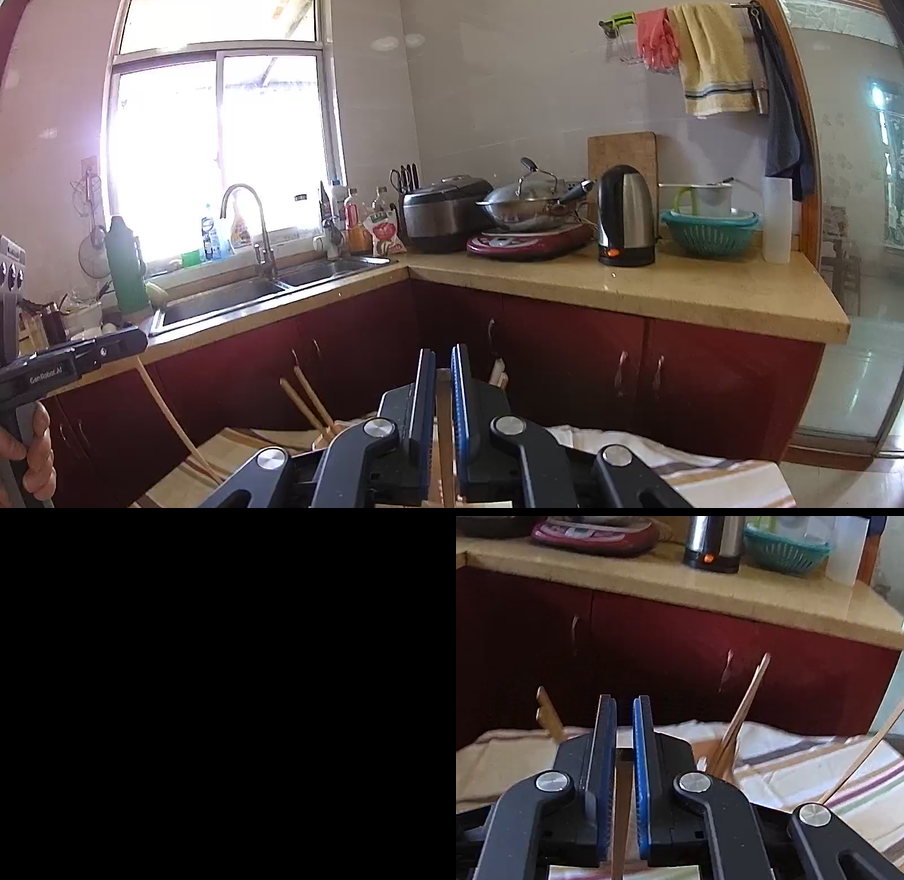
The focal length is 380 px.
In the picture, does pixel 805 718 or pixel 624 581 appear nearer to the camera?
pixel 624 581

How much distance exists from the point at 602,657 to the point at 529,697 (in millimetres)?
267

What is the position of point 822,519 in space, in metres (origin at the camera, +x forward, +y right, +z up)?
(1.161, 0.517, 0.586)

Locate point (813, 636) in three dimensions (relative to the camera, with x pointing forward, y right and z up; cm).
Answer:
(80.0, 29.5, 12.4)

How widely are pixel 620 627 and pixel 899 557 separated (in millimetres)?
1205

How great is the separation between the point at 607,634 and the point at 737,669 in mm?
306

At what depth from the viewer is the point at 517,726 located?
1.05 meters

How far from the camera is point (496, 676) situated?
973mm

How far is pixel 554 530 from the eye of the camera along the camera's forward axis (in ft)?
2.87

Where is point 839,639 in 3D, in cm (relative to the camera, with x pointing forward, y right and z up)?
(80.0, 35.9, 11.4)

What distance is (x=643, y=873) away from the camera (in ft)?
1.39

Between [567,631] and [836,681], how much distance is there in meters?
0.65

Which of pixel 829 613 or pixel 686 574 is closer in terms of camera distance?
pixel 829 613

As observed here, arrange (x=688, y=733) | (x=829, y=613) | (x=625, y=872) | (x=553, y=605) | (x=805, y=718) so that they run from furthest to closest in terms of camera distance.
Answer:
(x=805, y=718) → (x=553, y=605) → (x=829, y=613) → (x=688, y=733) → (x=625, y=872)

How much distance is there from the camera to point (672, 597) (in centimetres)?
78.1

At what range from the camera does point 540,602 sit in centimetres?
83.9

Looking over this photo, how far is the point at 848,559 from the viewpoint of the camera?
1.03 meters

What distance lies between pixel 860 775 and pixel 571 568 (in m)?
0.73

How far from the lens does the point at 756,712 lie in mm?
918

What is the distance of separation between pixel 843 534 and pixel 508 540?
0.98 metres

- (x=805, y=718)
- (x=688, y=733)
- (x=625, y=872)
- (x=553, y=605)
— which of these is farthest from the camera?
(x=805, y=718)

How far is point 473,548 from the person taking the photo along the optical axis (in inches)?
32.35

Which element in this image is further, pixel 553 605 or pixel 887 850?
pixel 553 605
